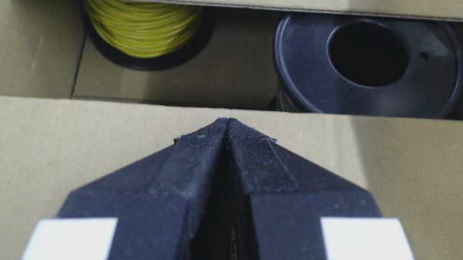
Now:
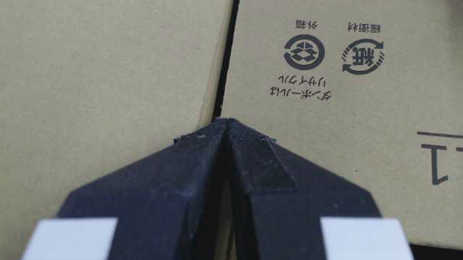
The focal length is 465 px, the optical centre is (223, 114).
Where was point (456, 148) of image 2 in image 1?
out of view
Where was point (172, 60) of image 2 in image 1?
out of view
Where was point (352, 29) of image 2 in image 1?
out of view
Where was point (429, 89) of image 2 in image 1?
out of view
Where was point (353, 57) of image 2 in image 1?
out of view
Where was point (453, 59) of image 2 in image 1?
out of view
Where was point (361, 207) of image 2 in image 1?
on the gripper
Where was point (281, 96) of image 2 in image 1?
out of view
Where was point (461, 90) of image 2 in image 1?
out of view
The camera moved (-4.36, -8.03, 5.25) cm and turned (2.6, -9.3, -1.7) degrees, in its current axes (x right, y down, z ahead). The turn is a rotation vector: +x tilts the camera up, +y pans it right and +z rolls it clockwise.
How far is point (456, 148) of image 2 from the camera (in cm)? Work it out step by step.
Same point in image 1: out of view, so can't triangulate
Depth ≈ 14.2 cm
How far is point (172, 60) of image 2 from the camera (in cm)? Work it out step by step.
Same point in image 1: out of view, so can't triangulate
Depth ≈ 15.5 cm
